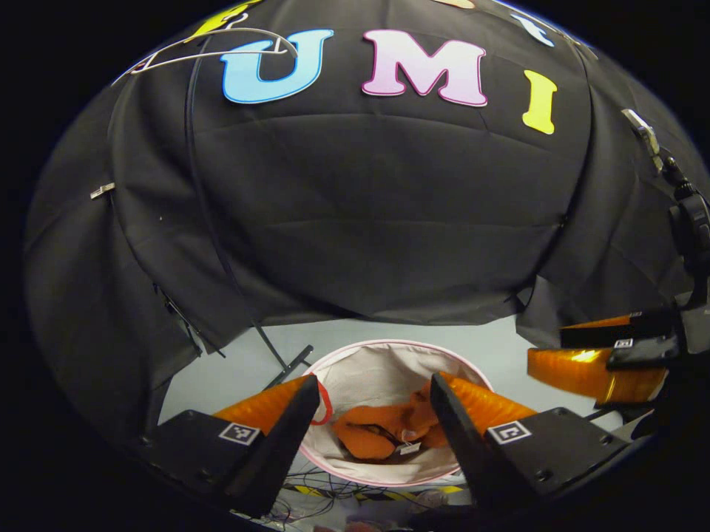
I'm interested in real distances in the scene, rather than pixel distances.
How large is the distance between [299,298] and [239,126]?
68.3cm

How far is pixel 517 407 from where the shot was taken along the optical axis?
0.071 meters

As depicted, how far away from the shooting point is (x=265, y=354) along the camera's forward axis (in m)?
0.926

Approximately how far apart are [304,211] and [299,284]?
0.310 m

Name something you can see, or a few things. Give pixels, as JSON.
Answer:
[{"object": "hamper", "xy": [352, 355]}, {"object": "orange clothes", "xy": [381, 432]}]

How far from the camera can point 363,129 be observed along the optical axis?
47.7cm

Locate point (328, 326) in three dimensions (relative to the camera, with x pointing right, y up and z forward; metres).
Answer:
(-0.121, -0.300, 0.993)

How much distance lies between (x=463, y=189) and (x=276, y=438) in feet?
2.239

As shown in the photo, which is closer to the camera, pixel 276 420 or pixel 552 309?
pixel 276 420

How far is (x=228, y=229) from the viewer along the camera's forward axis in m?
0.631

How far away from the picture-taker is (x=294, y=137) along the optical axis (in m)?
0.479

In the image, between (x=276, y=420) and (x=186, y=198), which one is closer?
(x=276, y=420)

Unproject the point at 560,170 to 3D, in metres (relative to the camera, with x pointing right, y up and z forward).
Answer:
(0.690, 0.386, 0.511)

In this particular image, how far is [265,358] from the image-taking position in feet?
2.988

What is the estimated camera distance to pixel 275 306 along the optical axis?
0.882m

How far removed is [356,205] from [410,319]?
59.8 cm

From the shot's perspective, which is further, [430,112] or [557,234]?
[557,234]

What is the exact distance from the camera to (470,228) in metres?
0.668
